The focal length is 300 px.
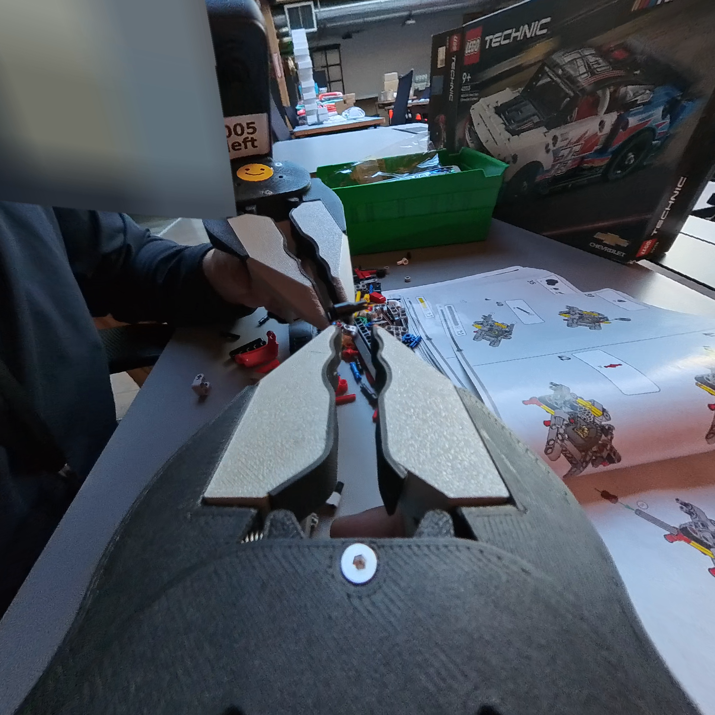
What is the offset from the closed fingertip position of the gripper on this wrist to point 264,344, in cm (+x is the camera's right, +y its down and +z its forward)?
(-9.9, 0.0, 16.9)

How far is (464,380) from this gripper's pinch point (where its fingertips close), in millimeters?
116

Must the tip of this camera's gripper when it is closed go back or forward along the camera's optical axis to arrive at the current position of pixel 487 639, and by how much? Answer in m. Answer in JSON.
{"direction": "back", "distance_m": 0.111}

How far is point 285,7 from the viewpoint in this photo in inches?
195.77

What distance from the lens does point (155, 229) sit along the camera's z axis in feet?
11.536

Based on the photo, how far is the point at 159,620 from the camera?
0.043m

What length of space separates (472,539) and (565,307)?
0.329 m

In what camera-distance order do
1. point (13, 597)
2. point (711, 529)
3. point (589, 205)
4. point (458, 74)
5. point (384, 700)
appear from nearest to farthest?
1. point (384, 700)
2. point (711, 529)
3. point (13, 597)
4. point (589, 205)
5. point (458, 74)

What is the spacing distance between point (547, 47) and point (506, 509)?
1.854 feet

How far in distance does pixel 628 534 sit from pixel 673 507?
3.2cm

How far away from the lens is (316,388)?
0.094m

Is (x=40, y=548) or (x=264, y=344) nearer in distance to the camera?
(x=40, y=548)

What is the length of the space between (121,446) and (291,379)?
0.235 metres

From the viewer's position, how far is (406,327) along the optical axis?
0.316m

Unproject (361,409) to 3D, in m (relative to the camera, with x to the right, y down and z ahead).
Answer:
(0.003, 0.043, 0.246)

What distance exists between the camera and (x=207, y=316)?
0.359 metres

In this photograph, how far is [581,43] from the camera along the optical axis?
13.52 inches

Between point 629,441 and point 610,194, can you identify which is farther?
point 610,194

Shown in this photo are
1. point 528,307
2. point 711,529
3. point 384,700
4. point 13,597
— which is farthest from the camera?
point 528,307

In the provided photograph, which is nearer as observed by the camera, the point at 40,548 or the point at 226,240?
the point at 226,240

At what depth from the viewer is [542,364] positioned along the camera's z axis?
21.7 centimetres

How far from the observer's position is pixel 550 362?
0.216 meters

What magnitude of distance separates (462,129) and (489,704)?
2.318 ft

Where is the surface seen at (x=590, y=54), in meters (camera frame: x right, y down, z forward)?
(0.264, -0.343, 0.339)

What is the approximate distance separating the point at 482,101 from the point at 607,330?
46.4 cm

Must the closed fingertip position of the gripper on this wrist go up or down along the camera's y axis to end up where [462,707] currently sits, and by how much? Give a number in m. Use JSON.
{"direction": "down", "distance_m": 0.057}

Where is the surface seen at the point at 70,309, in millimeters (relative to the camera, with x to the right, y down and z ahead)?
(-246, -41, 257)
